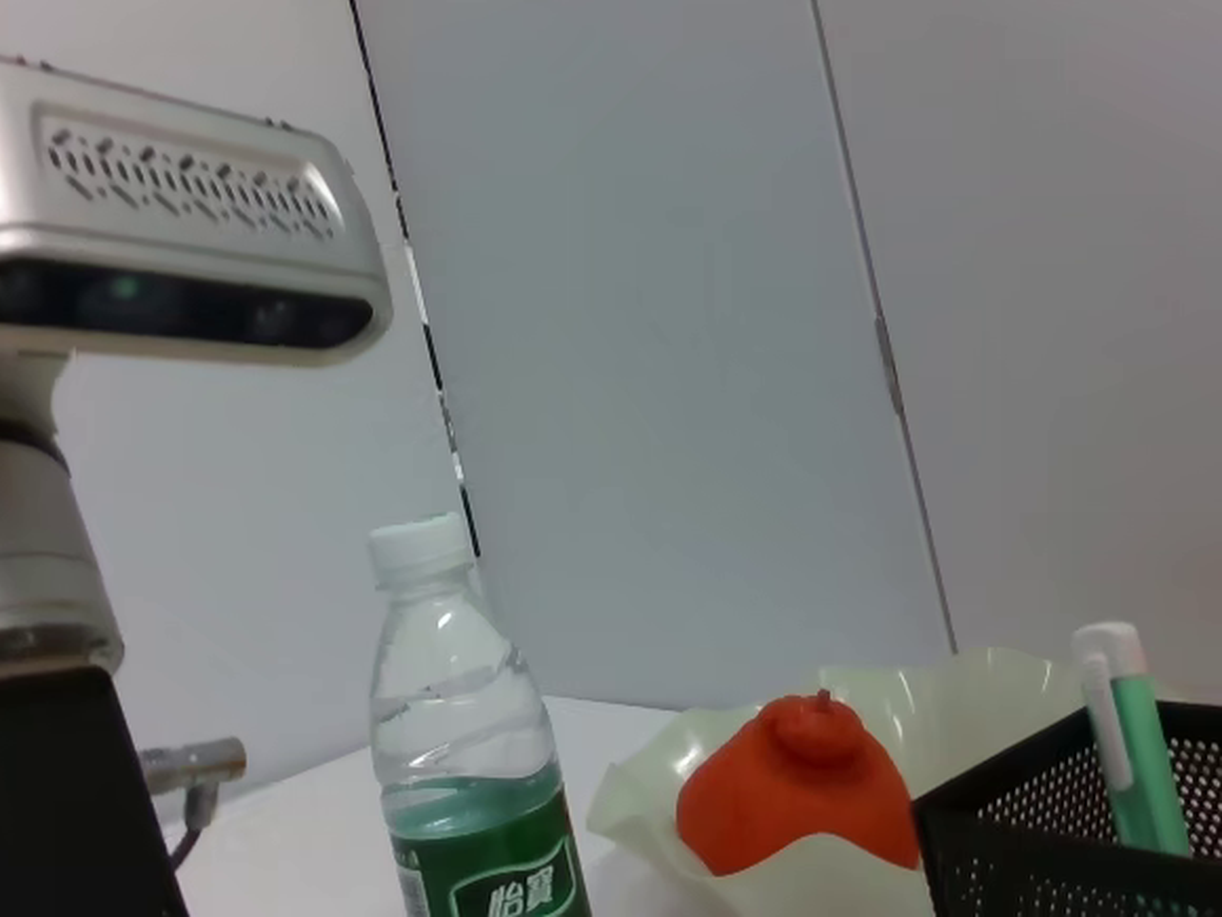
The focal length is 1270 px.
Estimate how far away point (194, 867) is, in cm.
70.4
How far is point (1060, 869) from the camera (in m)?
0.240
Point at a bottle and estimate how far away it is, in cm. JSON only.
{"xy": [475, 793], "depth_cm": 40.4}
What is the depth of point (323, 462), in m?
0.900
